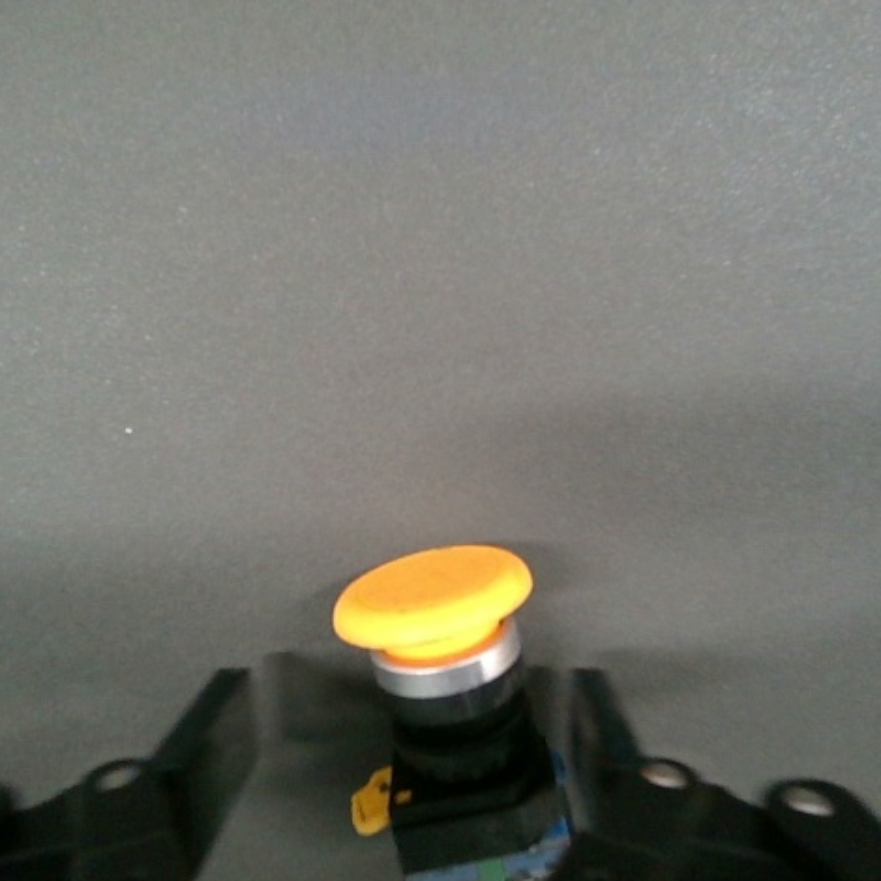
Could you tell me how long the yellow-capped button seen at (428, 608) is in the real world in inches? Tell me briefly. close to 1.6 inches
